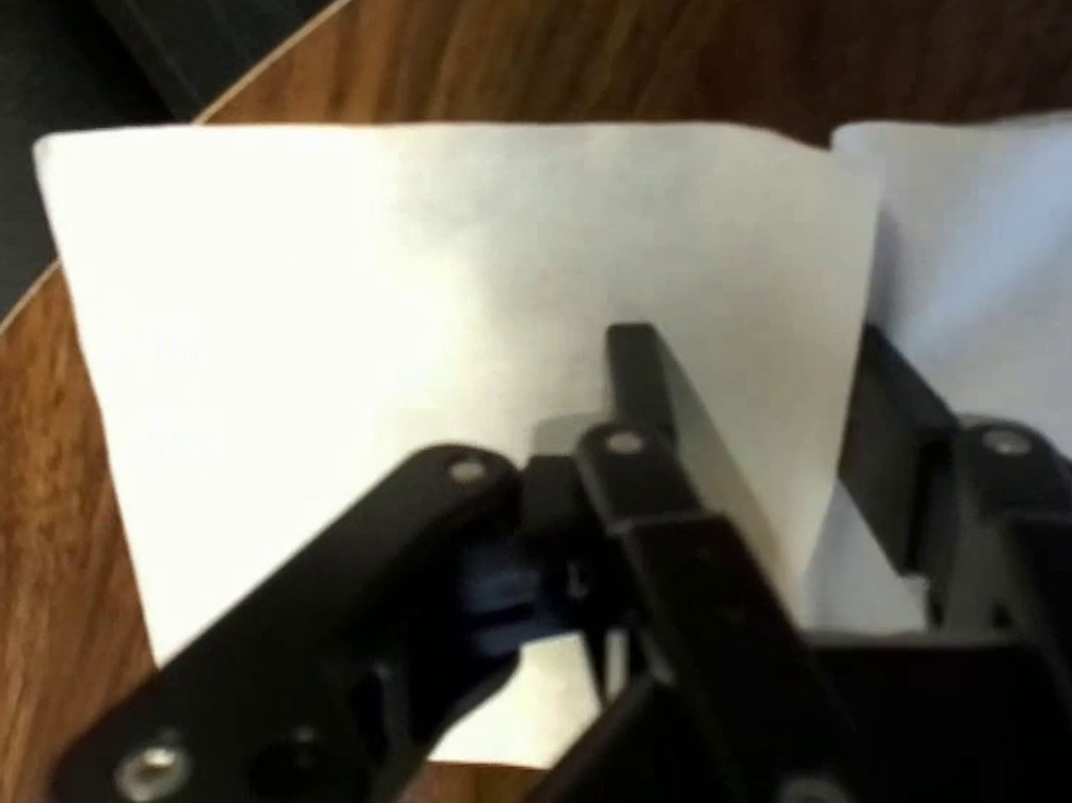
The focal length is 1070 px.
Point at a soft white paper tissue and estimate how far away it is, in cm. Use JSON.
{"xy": [353, 285], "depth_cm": 16.5}
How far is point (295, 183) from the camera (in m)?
0.157
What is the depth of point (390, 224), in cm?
16.0
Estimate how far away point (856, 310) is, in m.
0.159
